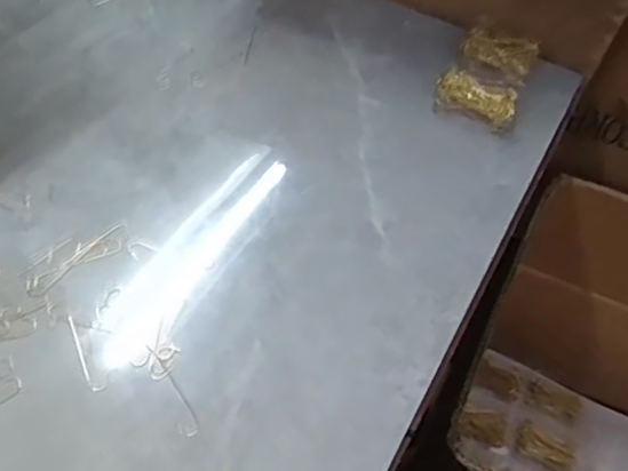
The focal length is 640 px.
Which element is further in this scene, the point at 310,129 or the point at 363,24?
the point at 363,24

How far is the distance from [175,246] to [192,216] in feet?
0.100

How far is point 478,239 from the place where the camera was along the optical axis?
1.626ft

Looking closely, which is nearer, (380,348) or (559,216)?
(380,348)

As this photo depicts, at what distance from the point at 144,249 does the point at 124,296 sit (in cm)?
4.1

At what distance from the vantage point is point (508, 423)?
88.7 cm

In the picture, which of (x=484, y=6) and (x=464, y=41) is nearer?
(x=464, y=41)

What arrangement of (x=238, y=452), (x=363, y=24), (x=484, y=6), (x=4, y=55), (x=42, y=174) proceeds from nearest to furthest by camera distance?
(x=238, y=452)
(x=42, y=174)
(x=4, y=55)
(x=363, y=24)
(x=484, y=6)

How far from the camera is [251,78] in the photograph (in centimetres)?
59.7

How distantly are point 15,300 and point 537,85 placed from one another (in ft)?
1.573

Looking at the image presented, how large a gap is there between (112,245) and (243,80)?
21.0cm

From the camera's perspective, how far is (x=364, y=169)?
537 millimetres

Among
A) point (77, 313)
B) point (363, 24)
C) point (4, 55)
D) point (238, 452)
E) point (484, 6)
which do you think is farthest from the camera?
point (484, 6)

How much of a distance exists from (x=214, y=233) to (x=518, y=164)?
269mm

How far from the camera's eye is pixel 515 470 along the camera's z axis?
0.841 m

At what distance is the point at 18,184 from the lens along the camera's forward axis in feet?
1.635

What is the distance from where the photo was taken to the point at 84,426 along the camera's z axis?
388 millimetres

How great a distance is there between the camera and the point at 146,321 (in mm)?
436

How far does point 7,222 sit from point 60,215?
3.7 centimetres

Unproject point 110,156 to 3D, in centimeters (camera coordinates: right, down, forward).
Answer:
(-16.6, -6.5, 52.5)

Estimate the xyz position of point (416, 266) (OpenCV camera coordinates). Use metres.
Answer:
(0.077, 0.024, 0.483)

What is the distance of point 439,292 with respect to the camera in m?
0.464

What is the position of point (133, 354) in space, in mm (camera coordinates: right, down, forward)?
(-117, 78, 419)
